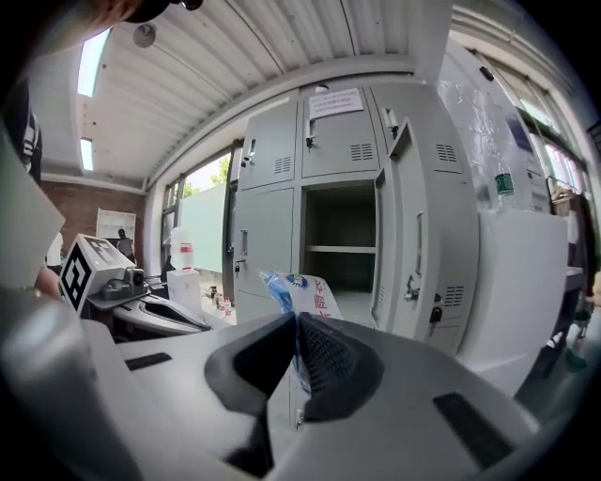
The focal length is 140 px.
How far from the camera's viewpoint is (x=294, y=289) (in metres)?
0.124

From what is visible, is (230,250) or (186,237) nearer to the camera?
(186,237)

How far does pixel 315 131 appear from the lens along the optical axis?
460mm

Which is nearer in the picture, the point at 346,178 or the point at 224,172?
the point at 346,178

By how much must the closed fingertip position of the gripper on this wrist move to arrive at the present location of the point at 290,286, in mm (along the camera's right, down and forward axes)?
(-2, -13, 18)

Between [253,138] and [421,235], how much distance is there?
75.7cm

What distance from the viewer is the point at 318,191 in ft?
1.639

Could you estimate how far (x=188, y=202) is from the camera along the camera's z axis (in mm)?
2101

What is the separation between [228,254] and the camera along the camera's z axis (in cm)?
159.3

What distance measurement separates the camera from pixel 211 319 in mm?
1303

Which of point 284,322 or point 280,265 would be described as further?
point 280,265

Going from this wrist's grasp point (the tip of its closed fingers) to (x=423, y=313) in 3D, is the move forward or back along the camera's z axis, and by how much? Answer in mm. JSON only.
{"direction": "forward", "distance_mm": 37}

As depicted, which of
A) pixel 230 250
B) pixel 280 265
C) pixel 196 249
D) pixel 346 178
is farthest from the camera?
pixel 196 249

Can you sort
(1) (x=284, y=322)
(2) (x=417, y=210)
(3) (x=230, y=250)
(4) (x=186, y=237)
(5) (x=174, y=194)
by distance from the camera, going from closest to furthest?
1. (1) (x=284, y=322)
2. (2) (x=417, y=210)
3. (4) (x=186, y=237)
4. (3) (x=230, y=250)
5. (5) (x=174, y=194)

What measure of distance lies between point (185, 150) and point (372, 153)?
9.153 ft

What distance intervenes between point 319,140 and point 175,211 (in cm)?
314.6

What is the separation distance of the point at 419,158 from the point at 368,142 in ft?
1.082

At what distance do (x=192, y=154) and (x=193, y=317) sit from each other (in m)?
2.709

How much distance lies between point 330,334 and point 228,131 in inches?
86.21

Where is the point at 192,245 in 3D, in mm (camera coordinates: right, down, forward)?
(-1180, 39, 1321)

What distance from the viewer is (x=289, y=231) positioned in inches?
19.36

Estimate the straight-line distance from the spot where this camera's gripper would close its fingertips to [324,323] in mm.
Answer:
30

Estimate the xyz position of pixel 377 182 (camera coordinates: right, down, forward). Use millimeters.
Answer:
(226, -176, 373)

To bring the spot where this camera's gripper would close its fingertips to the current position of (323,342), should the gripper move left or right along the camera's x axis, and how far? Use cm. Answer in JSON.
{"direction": "right", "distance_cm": 2.1}

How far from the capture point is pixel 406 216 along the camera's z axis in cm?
23.0

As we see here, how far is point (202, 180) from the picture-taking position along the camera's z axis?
1985 millimetres

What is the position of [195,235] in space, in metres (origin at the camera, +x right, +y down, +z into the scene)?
(-1.678, -0.107, 1.969)
